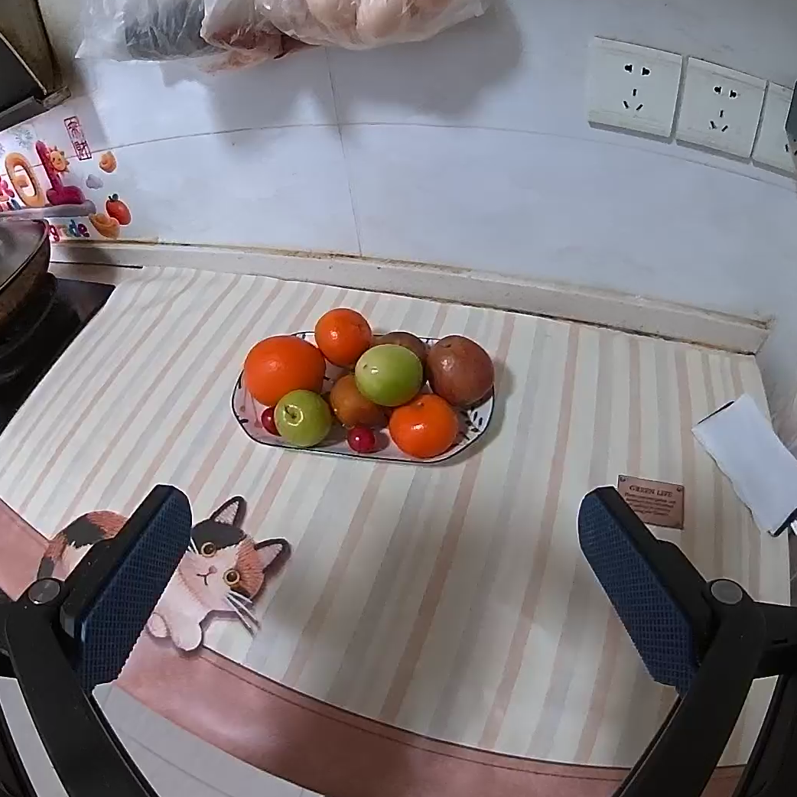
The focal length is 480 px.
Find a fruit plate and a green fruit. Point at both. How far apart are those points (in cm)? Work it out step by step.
Fruit plate: at (248, 410), depth ≈ 49.3 cm
Green fruit: at (388, 372), depth ≈ 40.7 cm
Offset in the image plane ≈ 15.6 cm
Depth offset = 49.3 - 40.7 = 8.6 cm
Distance = √(offset in the image plane² + depth offset²) = √(15.6² + 8.6²) = 17.8 cm
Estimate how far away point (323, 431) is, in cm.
43.4
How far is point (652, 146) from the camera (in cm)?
37.8
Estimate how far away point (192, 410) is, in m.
0.528
